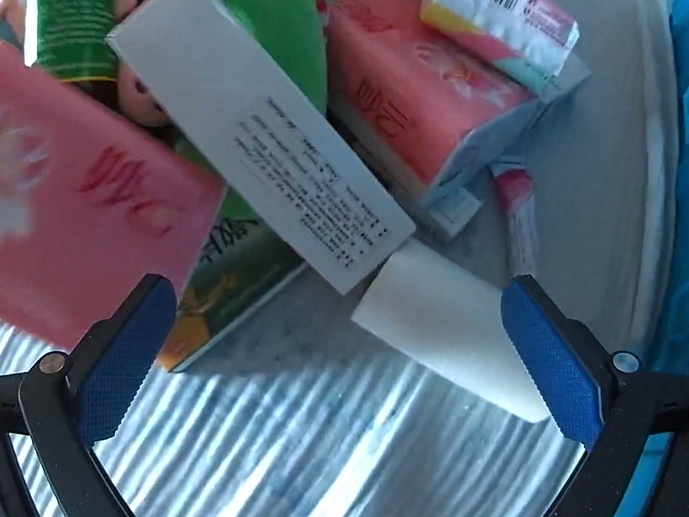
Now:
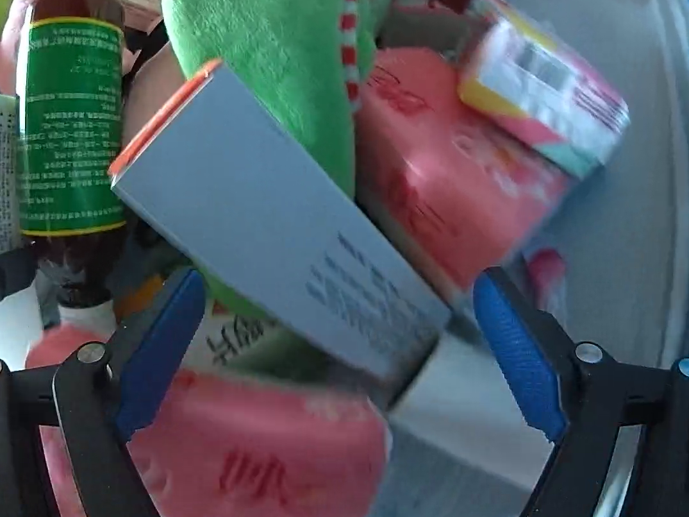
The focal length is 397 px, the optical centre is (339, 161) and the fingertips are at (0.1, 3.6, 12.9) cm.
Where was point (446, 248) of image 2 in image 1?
[407, 143]
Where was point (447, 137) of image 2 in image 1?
[409, 50]
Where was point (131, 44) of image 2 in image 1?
out of view
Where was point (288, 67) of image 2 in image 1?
out of view
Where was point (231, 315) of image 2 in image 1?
[218, 217]
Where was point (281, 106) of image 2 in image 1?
[258, 22]
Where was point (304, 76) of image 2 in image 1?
out of view
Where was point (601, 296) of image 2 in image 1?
[572, 215]
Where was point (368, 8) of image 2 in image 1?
out of view
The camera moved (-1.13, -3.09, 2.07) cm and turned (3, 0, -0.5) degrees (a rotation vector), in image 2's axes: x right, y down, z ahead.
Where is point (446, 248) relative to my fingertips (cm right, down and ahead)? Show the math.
In image 1: (407, 143)
Lens distortion: small
Without the rotation = (407, 143) rotated by (-3, 0, 0.5) degrees = (407, 164)
Disparity in y = 164 − 248 = -84 px
Pixels from centre = 164 − 161 = 3 px
Depth = (focal length × move down − pixels from centre × move ahead) ÷ disparity = (397 × (-3.09) − 3 × 2.07) ÷ (-84) = (-1226.73 − 6.21) ÷ (-84) = -1232.94 ÷ (-84) = 14.7 cm
Right of the camera ≈ 4.2 cm
Down from the camera ≈ 3.4 cm
From the fingertips = (right, down, depth) − fingertips = (4.2, 3.4, 14.7) − (0.1, 3.6, 12.9) = (4.1, -0.2, 1.8) cm
Between the fingers? no
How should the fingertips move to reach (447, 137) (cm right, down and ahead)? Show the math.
In image 1: (409, 50)
Lens distortion: too large to triangulate
Depth by eye ≈ 15.1 cm
Right of the camera = (x − centre x) × depth ÷ focal length = (447 − 339) × 15.1 ÷ 397 = 4.1 cm
Down from the camera = (y − centre y) × depth ÷ focal length = (137 − 161) × 15.1 ÷ 397 = -0.9 cm
From the fingertips = (right, down, depth) − fingertips = (4.1, -0.9, 15.1) − (0.1, 3.6, 12.9) = (4.0, -4.5, 2.2) cm
Between the fingers? no
